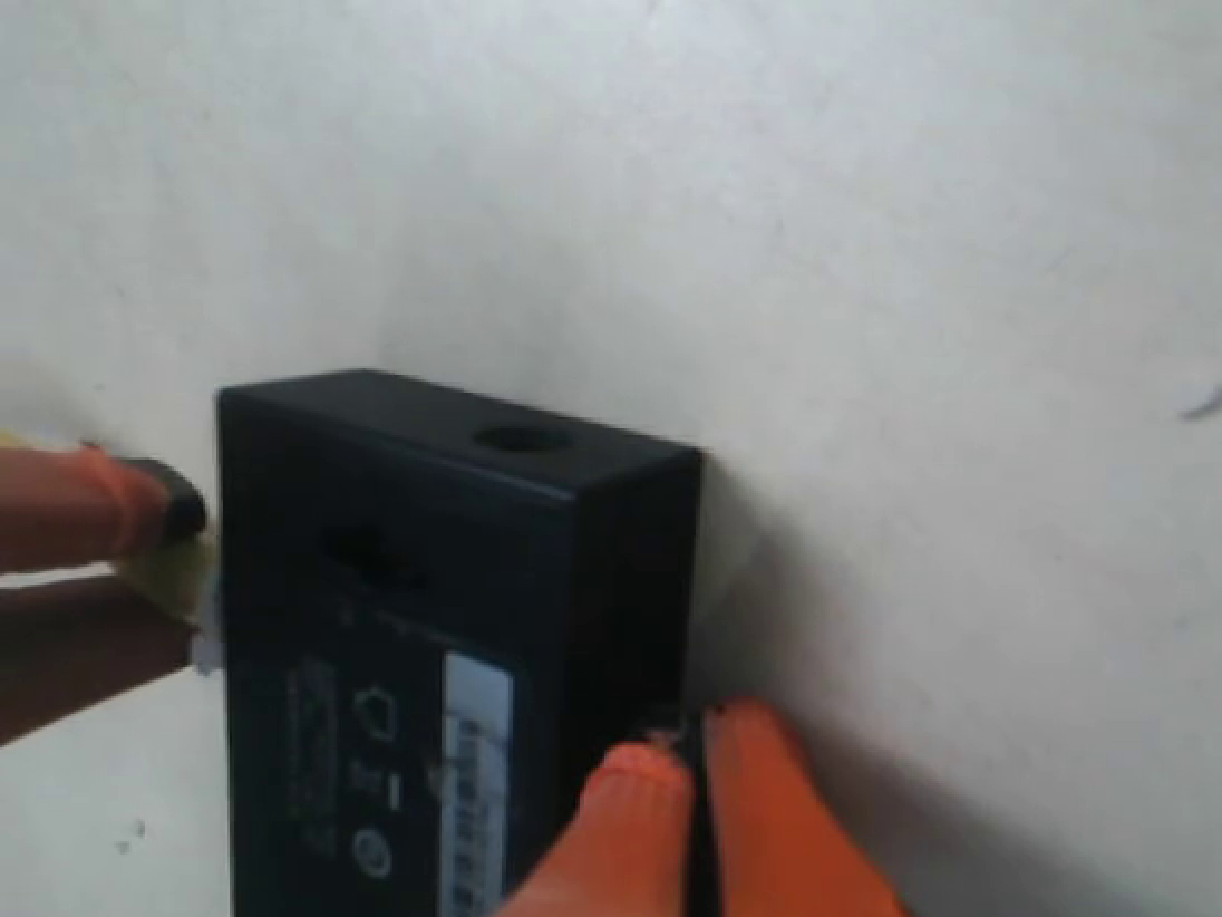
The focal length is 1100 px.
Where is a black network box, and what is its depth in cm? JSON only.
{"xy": [458, 567], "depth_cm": 10.5}
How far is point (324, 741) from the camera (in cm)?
12.2
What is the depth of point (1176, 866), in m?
0.100
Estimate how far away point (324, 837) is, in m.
0.126
